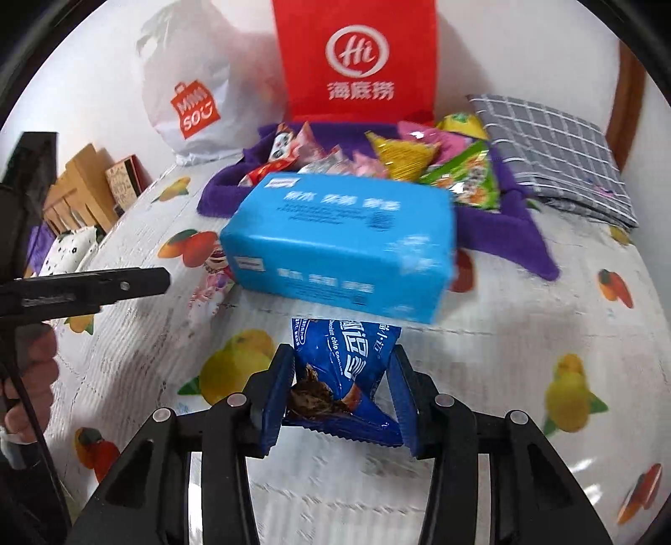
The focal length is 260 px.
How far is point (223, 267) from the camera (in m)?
0.19
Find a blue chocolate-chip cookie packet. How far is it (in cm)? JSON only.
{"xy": [344, 369], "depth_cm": 10.7}
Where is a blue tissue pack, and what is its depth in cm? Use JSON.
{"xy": [340, 243], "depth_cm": 14.5}
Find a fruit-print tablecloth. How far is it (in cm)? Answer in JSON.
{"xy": [503, 377], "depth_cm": 14.2}
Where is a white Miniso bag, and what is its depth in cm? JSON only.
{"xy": [197, 109], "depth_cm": 30.3}
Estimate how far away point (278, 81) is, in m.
0.34
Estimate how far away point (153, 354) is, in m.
0.17
